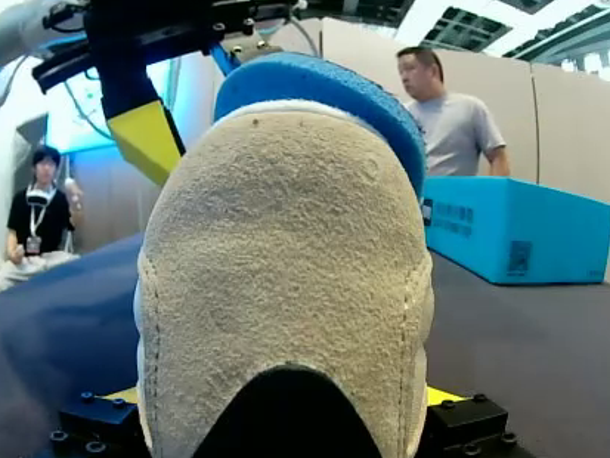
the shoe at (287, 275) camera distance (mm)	61
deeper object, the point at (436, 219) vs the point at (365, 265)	point at (436, 219)
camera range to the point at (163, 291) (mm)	64
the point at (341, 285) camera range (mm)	62
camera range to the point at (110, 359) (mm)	162
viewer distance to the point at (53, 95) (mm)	1704
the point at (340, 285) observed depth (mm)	62
